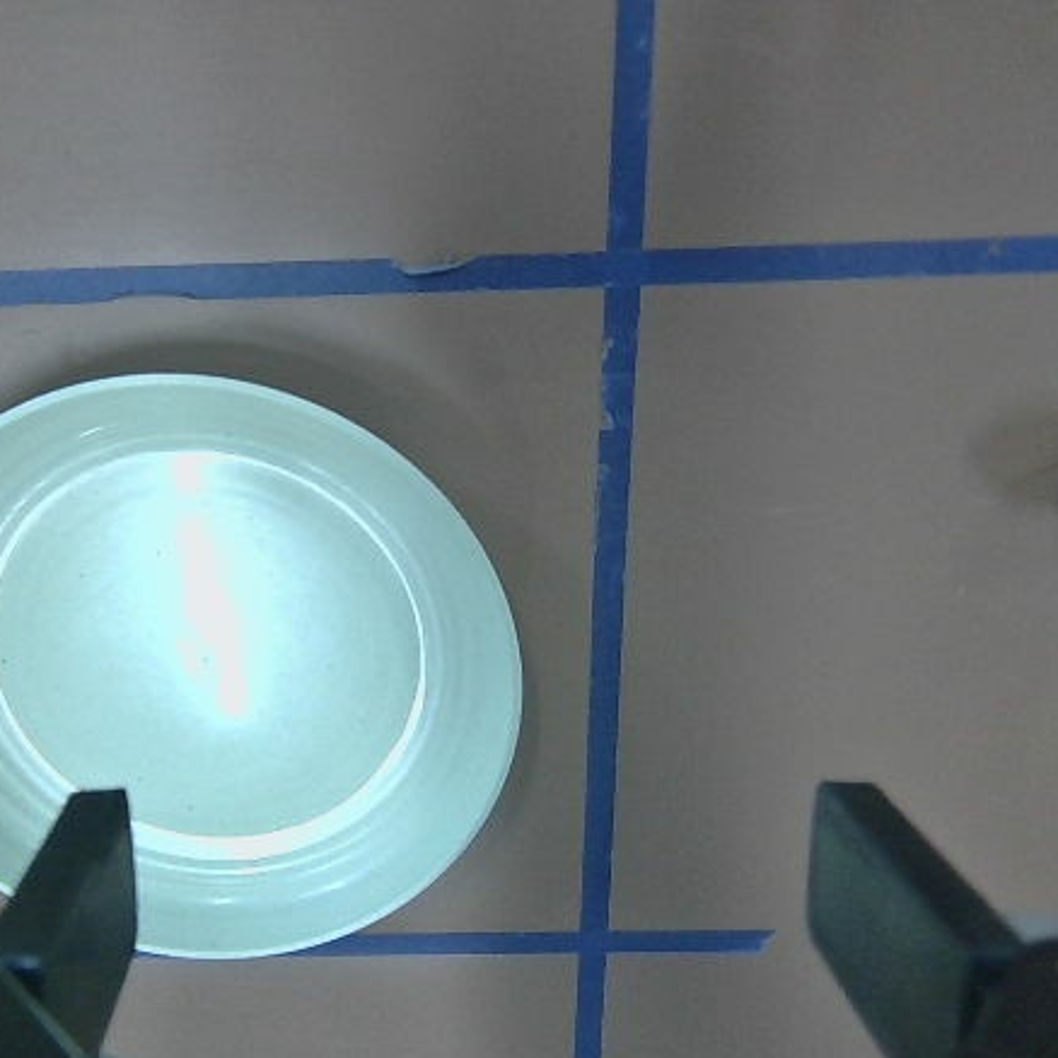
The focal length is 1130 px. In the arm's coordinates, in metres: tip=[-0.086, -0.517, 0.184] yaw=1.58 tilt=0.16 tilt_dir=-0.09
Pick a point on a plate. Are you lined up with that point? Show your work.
Plate: at (184, 590)
Where the gripper would land: (449, 444)
Offset right in the image ≈ -0.081 m
Offset up in the image ≈ -0.044 m
Image right, in the arm's axes = (cos(yaw), sin(yaw)) = (cos(1.58), sin(1.58)) = (-0.009, 1.000)
Image up, in the arm's axes = (-sin(yaw), cos(yaw)) = (-1.000, -0.009)
Move = offset right · image right + offset up · image up = -0.081 · (-0.009, 1.000) + (-0.044) · (-1.000, -0.009) = (0.045, -0.081) m
Target = tip + move = (-0.086, -0.517) + (0.045, -0.081) = (-0.041, -0.598) m
Length of the move = √(0.045² + (-0.081)²) = 0.093 m
Lined up (within 0.02 m)? 0.093 ≥ 0.02, so no
